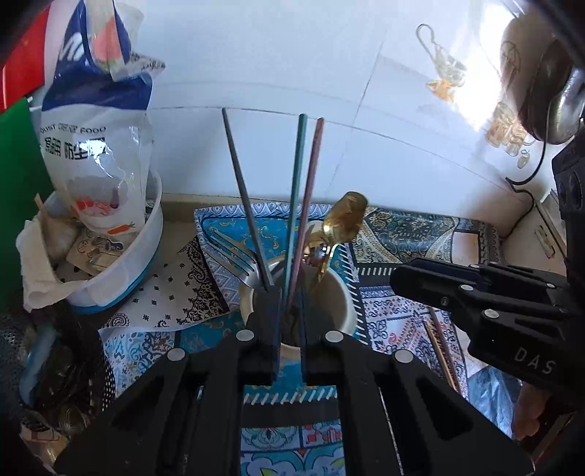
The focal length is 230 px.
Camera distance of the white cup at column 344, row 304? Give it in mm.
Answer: 179 mm
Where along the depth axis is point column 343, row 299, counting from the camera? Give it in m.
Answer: 0.182 m
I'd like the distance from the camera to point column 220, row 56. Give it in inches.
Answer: 6.3 in
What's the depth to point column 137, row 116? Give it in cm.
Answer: 11.4 cm
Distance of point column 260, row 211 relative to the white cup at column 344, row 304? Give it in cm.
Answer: 17.0 cm
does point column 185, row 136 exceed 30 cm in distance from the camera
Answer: no
